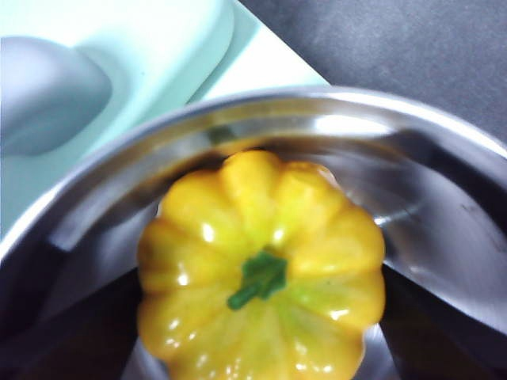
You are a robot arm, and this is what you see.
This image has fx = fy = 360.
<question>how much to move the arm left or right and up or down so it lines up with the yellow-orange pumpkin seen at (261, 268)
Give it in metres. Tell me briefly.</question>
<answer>0.001 m to the left and 0.021 m up.</answer>
